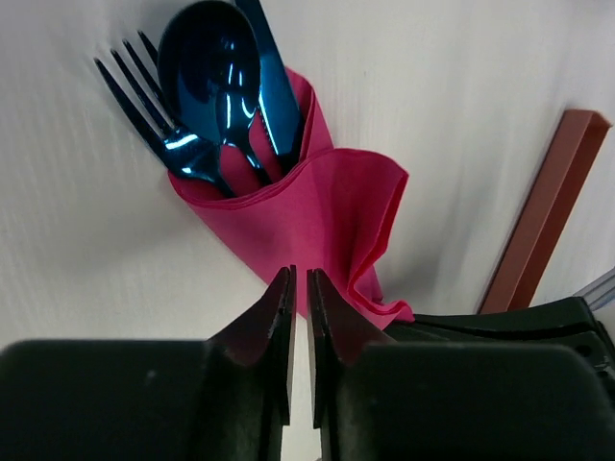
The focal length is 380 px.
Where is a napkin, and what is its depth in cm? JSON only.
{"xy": [325, 216], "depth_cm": 17.8}
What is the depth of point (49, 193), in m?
0.130
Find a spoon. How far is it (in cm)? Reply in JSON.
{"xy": [208, 66], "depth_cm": 13.3}
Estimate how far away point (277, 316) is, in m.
0.095
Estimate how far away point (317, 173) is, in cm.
16.9
